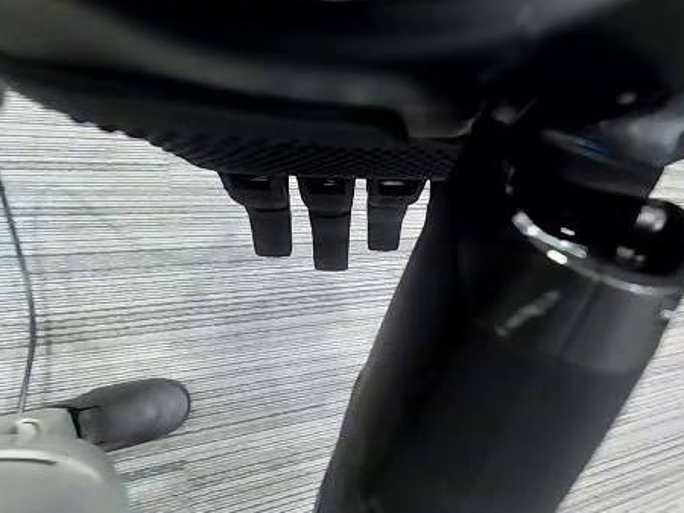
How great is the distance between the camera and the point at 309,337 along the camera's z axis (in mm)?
589

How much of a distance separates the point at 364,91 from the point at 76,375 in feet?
1.835

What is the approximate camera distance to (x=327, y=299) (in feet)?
1.975

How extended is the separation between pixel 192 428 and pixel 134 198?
0.893 feet

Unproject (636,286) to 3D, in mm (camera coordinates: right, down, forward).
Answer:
(35, 4, 52)

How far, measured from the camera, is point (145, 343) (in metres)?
0.536

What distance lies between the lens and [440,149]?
0.228 feet

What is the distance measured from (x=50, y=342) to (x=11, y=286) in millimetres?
71

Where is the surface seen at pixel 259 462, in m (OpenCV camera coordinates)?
(-0.097, 0.242, 0.550)

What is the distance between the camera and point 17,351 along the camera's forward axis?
506mm

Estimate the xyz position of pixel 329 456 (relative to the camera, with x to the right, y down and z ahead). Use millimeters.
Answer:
(-16, 248, 575)

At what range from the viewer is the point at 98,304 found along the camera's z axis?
0.531m

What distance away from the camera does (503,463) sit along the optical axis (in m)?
0.061

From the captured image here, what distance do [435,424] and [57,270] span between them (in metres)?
0.560

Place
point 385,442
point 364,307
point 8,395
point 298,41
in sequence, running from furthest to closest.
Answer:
point 364,307
point 8,395
point 385,442
point 298,41

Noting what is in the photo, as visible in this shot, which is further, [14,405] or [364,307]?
[364,307]

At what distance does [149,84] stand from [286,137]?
20mm

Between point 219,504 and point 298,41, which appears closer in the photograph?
point 298,41

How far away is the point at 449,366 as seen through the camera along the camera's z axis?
6.3cm

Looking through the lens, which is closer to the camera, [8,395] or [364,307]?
[8,395]

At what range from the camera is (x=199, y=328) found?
554 mm

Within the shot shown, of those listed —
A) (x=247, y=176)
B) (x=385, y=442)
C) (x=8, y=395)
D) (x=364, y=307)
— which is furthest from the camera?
(x=364, y=307)

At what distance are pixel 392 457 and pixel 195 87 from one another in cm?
5.9
